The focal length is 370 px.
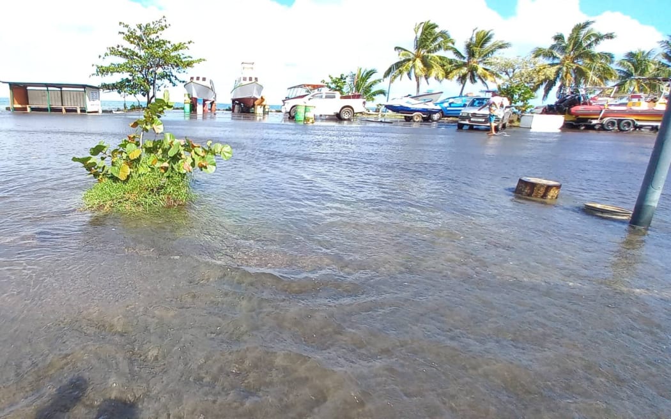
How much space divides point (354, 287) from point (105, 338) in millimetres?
1727

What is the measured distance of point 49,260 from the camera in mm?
3195

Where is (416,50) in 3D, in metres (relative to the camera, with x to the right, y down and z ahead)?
(8.66, -17.00, 39.31)

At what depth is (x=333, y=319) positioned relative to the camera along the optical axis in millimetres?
2539

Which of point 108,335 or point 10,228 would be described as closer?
point 108,335

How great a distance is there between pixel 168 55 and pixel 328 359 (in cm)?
3478

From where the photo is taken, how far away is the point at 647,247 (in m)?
4.15

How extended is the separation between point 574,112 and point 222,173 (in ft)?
81.4

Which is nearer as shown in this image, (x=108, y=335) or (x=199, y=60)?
(x=108, y=335)

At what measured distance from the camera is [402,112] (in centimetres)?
3169

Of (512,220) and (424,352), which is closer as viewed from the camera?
(424,352)

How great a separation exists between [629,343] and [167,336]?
2.95 m

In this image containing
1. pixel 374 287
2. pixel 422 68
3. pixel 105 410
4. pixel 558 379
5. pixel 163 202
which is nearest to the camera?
pixel 105 410

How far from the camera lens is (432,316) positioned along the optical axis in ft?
8.54

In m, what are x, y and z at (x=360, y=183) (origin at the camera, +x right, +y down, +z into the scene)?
(0.48, -0.49, 6.96)

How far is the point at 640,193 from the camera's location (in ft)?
15.7

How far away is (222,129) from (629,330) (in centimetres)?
1732

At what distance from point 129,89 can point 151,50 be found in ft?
13.7

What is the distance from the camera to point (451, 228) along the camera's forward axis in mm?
4492

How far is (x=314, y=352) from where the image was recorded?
2.21 metres

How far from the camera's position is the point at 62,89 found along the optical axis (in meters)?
26.6

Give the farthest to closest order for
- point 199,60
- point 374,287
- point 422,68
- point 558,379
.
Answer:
point 422,68 → point 199,60 → point 374,287 → point 558,379

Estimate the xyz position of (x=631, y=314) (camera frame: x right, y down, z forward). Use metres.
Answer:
(2.20, 0.78, 2.73)
